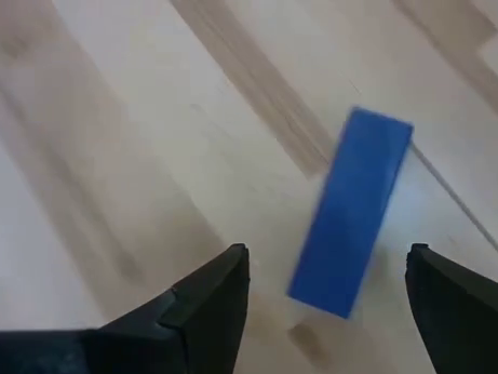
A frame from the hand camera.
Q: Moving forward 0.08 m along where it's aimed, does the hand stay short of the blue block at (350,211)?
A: No.
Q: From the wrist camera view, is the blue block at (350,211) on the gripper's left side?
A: No.
